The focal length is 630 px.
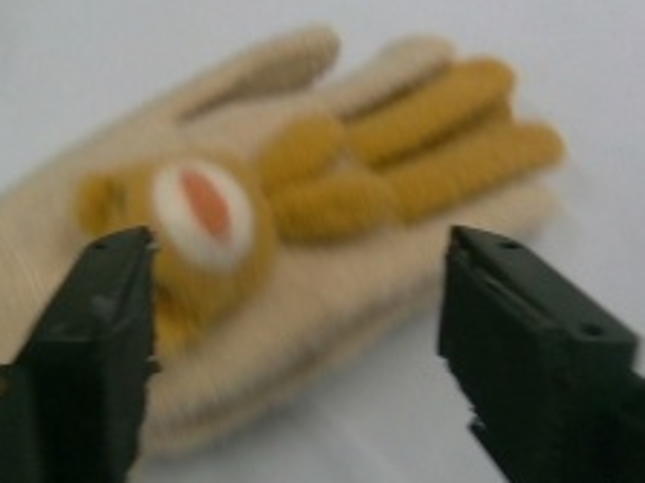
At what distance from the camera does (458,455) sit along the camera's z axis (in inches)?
6.48

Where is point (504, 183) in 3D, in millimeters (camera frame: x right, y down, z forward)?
(54, -17, 196)

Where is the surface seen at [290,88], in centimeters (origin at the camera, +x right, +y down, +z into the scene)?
(-1.2, -5.3, 21.9)

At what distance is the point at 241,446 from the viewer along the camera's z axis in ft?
0.532

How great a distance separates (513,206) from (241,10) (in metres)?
0.135

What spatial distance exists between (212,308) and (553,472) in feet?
0.296

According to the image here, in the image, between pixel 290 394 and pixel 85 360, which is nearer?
pixel 85 360

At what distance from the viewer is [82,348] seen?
0.068 meters

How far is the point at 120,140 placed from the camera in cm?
19.6

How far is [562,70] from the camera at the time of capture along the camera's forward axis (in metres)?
0.240

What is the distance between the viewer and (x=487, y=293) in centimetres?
8.7

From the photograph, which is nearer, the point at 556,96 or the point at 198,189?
the point at 198,189

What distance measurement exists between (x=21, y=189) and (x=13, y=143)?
0.113 feet

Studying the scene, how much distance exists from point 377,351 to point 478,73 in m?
0.094

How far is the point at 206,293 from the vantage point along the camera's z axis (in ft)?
0.470

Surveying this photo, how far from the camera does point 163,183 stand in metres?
0.146

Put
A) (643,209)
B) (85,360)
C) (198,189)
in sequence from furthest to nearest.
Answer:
(643,209) > (198,189) > (85,360)

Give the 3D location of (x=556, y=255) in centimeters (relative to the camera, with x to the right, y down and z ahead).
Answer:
(6.9, 0.4, 19.8)

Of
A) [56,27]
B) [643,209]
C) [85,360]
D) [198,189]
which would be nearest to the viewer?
[85,360]

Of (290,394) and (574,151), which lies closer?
(290,394)

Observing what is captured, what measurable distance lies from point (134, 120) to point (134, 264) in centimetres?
13.0

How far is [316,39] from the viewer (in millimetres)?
229
